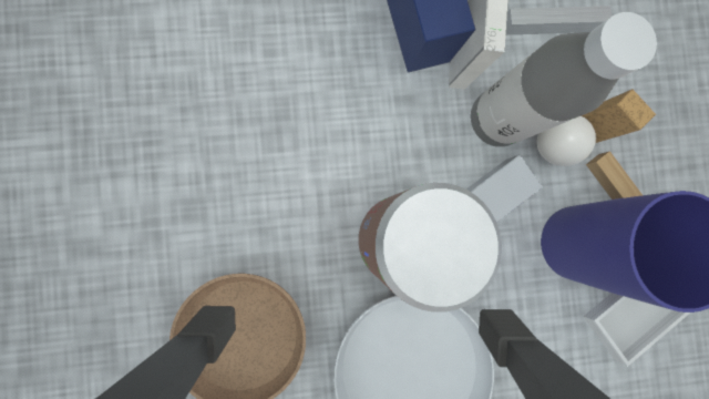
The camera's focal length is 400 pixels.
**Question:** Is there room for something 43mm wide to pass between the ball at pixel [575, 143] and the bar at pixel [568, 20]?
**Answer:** Yes

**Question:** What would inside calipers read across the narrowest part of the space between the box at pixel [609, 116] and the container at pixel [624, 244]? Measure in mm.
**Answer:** 51mm

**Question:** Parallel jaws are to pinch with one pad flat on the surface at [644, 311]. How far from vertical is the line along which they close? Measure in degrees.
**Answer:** 0°

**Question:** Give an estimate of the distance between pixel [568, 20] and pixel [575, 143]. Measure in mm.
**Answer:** 113mm

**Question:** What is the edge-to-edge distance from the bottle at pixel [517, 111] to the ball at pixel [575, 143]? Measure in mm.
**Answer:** 4mm

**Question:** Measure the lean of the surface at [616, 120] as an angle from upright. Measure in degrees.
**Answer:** 0°

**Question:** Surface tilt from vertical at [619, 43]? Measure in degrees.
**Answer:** 90°

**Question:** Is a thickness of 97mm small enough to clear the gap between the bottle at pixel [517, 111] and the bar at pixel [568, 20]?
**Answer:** No

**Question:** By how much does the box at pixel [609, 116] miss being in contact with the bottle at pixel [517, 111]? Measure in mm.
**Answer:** 36mm

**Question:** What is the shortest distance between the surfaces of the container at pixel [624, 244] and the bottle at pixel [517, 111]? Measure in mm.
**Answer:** 65mm

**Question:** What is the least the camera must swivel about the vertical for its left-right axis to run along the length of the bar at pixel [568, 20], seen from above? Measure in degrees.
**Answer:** 4°

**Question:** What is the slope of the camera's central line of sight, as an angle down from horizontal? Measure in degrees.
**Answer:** 84°

